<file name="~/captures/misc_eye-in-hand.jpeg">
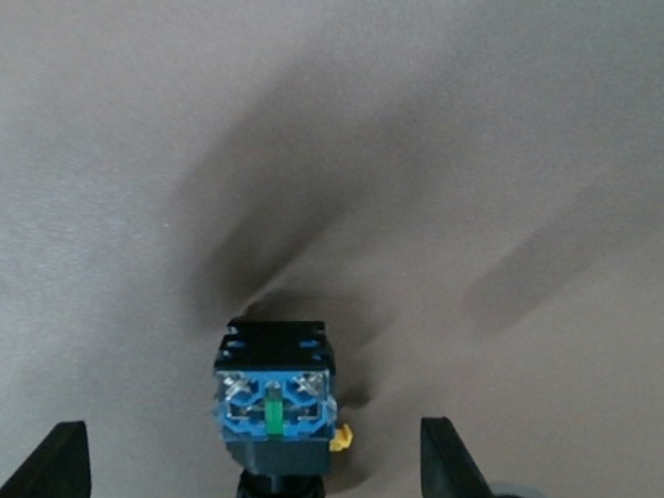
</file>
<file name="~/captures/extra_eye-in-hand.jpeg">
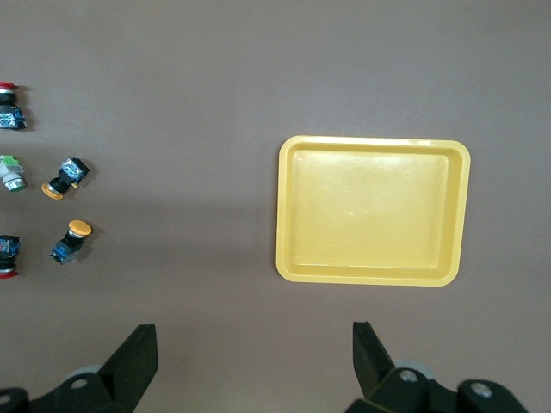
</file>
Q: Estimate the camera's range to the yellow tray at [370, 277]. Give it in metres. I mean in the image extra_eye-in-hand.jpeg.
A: 0.612 meters.
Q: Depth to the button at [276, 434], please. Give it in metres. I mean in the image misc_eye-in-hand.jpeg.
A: 0.167 meters.
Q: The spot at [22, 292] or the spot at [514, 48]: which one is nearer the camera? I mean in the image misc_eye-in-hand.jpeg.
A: The spot at [514, 48].
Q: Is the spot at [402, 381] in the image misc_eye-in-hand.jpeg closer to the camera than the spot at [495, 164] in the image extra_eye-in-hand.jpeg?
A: Yes.
